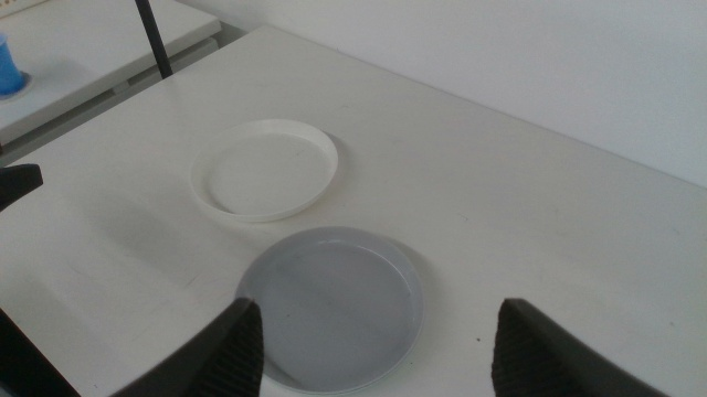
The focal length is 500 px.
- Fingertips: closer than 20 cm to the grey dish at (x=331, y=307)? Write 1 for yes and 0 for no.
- 0
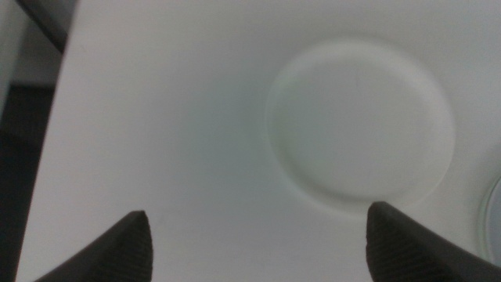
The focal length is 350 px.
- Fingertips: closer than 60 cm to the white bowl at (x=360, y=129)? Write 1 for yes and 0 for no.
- 1
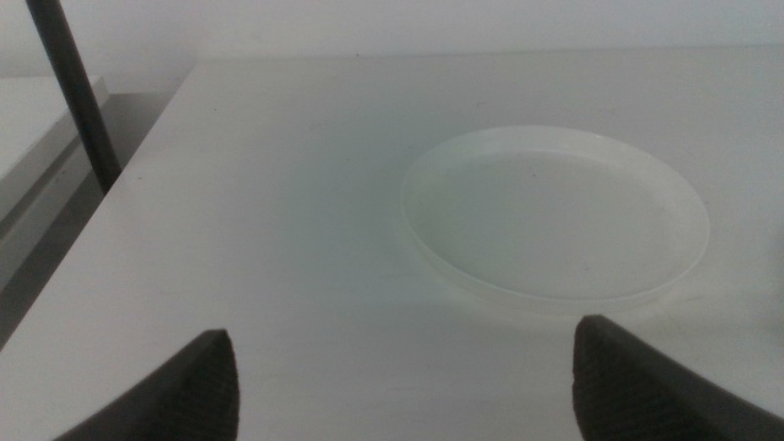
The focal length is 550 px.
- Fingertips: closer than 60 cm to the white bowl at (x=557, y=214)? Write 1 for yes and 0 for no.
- 1
